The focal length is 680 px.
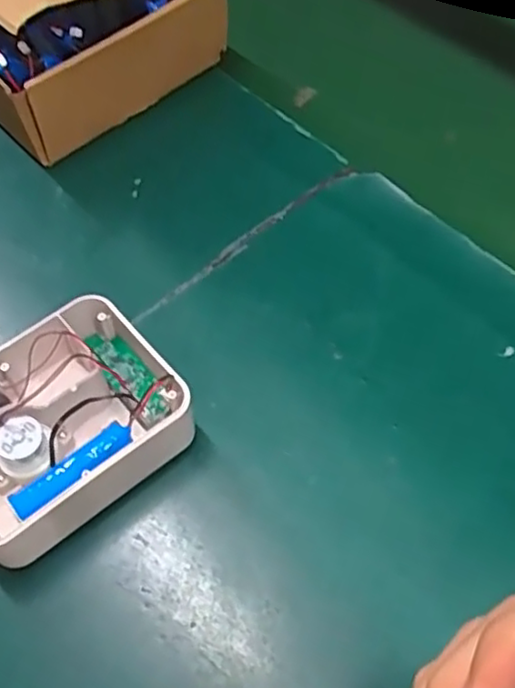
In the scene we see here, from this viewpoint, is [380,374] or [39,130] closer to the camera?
[380,374]

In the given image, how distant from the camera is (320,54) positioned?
55.5cm

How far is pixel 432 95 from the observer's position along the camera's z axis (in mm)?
540

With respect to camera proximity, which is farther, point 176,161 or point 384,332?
point 176,161

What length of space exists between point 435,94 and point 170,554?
1.312 ft

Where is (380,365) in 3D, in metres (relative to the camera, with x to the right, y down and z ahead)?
(0.073, 0.013, 0.408)

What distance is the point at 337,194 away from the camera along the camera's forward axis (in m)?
0.472

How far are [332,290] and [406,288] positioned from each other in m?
0.045

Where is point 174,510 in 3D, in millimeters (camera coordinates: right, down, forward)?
(-45, 90, 361)

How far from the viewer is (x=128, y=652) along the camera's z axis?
324 millimetres

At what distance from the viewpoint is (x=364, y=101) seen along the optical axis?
539mm

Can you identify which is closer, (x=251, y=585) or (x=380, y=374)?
(x=251, y=585)

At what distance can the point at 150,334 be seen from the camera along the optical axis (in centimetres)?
41.1

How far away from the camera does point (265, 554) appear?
1.143 feet

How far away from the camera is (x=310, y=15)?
571 mm

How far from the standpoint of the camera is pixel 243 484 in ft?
1.209

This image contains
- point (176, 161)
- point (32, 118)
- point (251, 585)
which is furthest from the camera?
point (176, 161)

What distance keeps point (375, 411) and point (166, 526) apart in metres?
0.135

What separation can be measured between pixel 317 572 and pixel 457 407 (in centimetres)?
12.7

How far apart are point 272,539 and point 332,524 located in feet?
0.109

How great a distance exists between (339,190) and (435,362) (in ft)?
0.463

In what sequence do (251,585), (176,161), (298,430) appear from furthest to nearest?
(176,161) > (298,430) > (251,585)

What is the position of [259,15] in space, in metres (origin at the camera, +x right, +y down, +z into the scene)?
(0.001, -0.266, 0.571)
